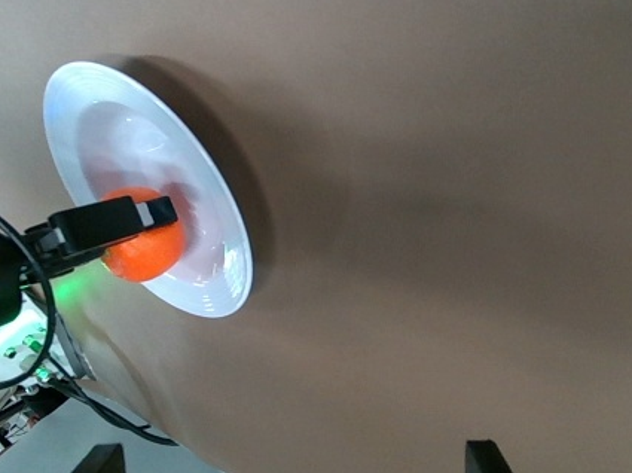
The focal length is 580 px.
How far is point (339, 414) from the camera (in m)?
0.515
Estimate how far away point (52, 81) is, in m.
0.417
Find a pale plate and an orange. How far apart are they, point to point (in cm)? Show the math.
Pale plate: pixel (115, 137), depth ≈ 45.1 cm
Orange: pixel (142, 259), depth ≈ 43.8 cm
Gap across the image ≈ 9.9 cm
Depth gap = 45.1 - 43.8 = 1.3 cm
Distance = √(gap across the image² + depth gap²) = √(9.9² + 1.3²) = 10.0 cm
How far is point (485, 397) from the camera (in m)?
0.383
